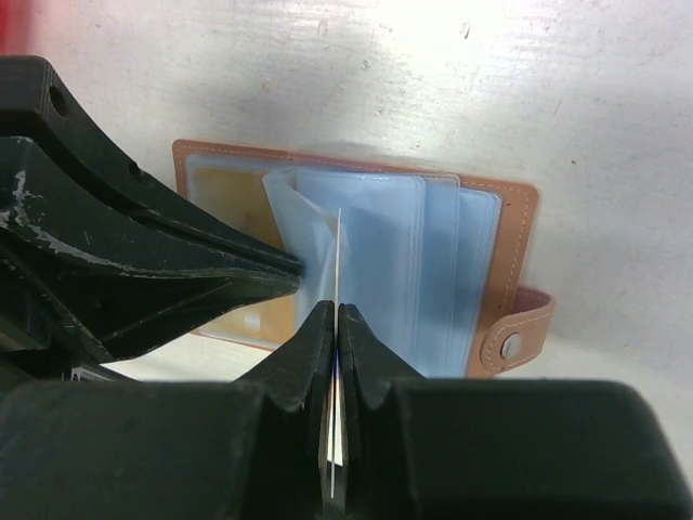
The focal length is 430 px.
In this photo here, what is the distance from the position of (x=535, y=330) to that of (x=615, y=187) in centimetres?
5.7

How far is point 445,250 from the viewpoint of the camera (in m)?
0.171

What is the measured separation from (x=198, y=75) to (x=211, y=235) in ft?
0.268

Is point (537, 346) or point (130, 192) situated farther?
point (537, 346)

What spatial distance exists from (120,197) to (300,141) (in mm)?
79

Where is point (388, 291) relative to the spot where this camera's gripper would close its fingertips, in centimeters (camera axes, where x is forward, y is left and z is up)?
(3.4, -2.2, 0.4)

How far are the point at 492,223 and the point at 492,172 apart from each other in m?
0.019

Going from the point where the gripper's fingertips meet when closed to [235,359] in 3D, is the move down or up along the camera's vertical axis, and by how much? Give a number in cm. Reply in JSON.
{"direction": "down", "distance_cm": 3.8}

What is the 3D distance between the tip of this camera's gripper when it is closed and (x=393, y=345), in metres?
0.054

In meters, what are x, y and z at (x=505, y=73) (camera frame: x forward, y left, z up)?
(0.146, -0.055, 0.064)

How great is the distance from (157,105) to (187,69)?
2.5cm

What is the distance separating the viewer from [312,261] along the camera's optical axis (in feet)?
0.609

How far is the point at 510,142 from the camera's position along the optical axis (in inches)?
6.00

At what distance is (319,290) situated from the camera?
18.8 cm

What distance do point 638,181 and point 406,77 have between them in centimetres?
8.8

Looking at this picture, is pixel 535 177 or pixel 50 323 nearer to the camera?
pixel 50 323

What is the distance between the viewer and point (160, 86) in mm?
194

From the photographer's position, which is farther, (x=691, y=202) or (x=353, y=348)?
(x=691, y=202)

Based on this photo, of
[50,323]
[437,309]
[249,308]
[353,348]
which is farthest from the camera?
[249,308]

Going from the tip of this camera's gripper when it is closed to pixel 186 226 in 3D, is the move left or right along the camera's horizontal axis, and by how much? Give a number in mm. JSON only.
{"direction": "left", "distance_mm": 50}

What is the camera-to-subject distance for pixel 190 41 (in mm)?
182

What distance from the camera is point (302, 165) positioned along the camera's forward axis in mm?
182

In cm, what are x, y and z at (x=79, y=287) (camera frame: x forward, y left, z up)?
(13.0, 8.1, -0.9)

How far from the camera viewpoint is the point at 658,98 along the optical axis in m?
0.133

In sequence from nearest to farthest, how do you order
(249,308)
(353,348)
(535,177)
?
(353,348) → (535,177) → (249,308)

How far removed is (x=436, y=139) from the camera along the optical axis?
0.528 feet

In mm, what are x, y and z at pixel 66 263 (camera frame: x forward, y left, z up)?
(116, 76, -1)
